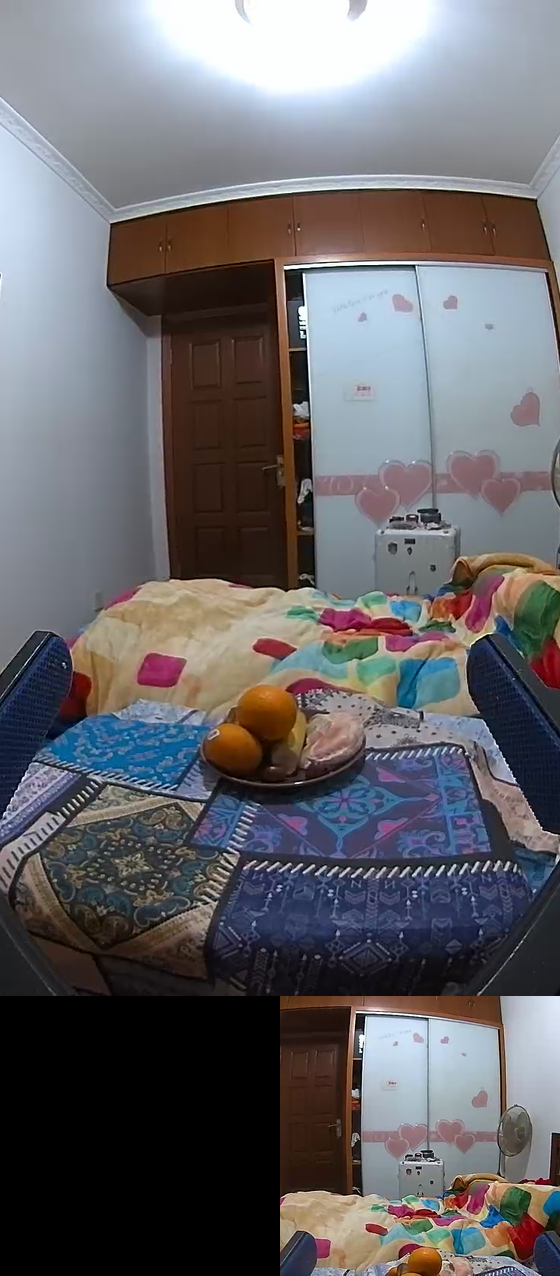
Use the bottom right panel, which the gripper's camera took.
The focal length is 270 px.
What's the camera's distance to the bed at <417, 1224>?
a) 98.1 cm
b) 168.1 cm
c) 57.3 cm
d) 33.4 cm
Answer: a
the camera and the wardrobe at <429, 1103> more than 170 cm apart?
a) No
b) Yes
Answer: b
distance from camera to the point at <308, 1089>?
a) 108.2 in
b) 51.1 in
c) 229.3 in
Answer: a
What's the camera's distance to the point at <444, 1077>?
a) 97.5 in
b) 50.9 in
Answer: a
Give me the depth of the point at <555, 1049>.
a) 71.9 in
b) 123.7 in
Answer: a
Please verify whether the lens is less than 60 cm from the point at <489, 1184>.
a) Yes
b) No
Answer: b
